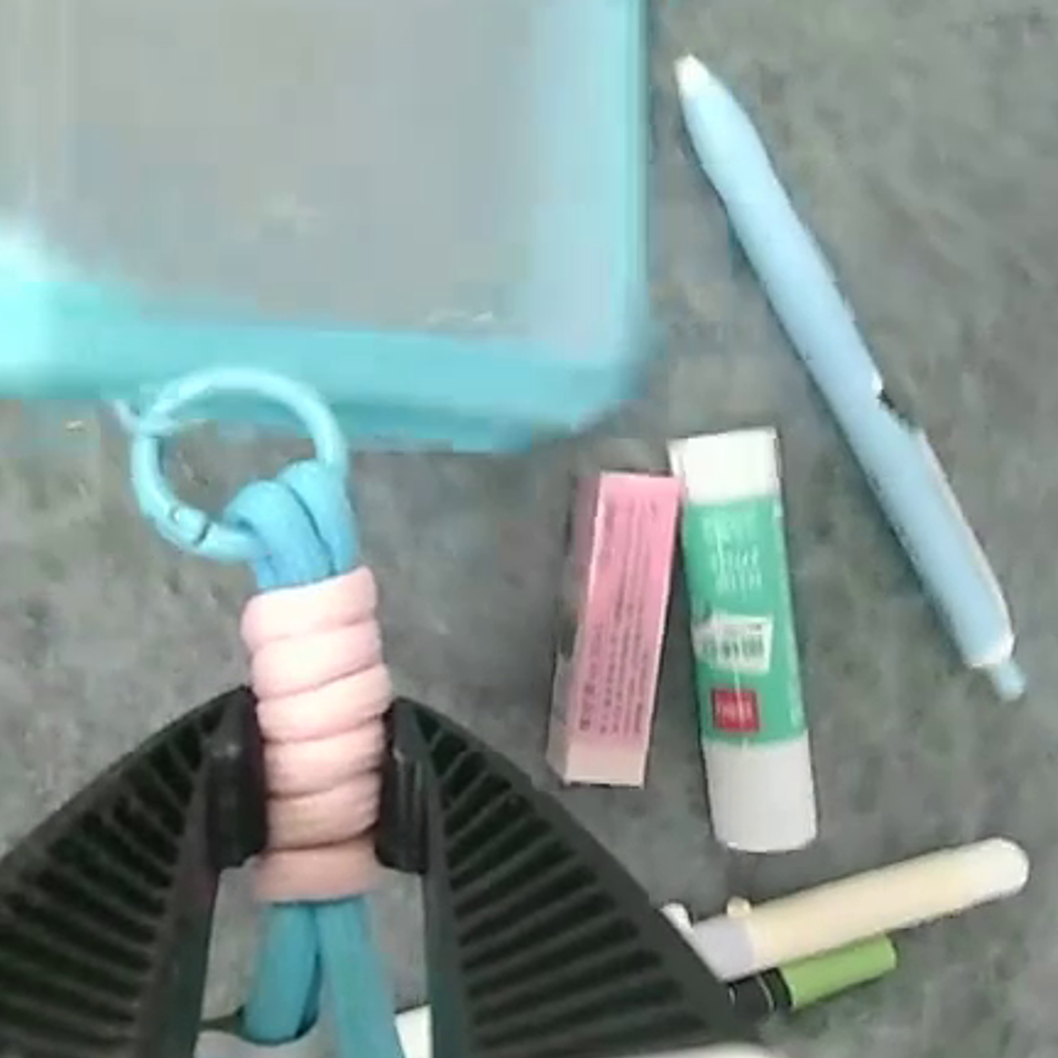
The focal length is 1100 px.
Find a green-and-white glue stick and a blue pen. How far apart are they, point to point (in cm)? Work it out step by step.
Green-and-white glue stick: at (743, 637), depth ≈ 21.0 cm
Blue pen: at (853, 373), depth ≈ 21.8 cm
Gap in the image plane ≈ 5.7 cm
Depth gap = 21.8 - 21.0 = 0.8 cm
Distance = √(gap in the image plane² + depth gap²) = √(5.7² + 0.8²) = 5.8 cm
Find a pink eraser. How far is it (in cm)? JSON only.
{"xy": [618, 625], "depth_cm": 20.7}
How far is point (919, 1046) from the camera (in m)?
0.238
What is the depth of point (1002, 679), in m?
0.237
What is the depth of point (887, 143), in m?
0.226
